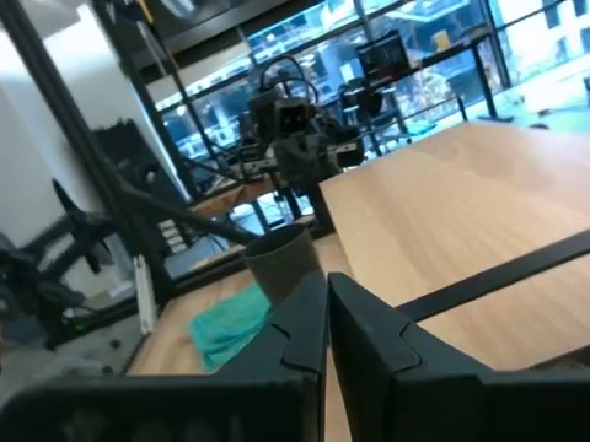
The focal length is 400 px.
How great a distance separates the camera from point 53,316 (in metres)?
0.81

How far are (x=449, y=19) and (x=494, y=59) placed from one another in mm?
622

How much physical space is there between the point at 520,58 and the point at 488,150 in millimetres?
4504

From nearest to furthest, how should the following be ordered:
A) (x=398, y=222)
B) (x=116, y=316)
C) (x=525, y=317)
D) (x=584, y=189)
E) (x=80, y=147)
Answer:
(x=525, y=317), (x=584, y=189), (x=398, y=222), (x=80, y=147), (x=116, y=316)

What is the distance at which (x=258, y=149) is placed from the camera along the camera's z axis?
607mm

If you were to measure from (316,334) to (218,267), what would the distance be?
77.4cm

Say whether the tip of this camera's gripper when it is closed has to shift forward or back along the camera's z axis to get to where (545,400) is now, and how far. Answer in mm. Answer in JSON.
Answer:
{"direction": "back", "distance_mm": 74}

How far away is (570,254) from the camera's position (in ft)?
0.54

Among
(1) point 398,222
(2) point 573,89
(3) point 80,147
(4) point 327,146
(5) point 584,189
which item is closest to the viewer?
(5) point 584,189

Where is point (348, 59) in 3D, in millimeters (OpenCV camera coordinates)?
(552, -1670, 4108)

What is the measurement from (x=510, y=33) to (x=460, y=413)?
15.862ft

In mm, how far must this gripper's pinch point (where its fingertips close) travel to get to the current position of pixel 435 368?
50

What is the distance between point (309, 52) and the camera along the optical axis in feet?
13.44

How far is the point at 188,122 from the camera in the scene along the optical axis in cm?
443.4

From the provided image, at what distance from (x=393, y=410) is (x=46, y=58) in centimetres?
83.1

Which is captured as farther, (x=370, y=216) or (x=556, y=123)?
(x=556, y=123)

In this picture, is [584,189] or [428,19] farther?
[428,19]

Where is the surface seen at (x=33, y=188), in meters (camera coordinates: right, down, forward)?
(-2.293, -0.286, 3.494)

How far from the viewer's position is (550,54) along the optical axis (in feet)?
13.00

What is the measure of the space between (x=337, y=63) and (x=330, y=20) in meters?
0.42

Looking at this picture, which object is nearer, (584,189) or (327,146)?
(584,189)

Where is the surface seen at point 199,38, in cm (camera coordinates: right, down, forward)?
(-101.3, -194.0, 422.9)

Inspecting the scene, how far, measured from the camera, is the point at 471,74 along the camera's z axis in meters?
4.02

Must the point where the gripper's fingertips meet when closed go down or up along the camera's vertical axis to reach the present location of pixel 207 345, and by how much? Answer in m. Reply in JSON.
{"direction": "down", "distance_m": 0.146}

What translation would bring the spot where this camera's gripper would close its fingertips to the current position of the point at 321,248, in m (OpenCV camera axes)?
(0.036, 0.031, 0.605)

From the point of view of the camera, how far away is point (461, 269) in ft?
0.63

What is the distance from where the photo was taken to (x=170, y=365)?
550 mm
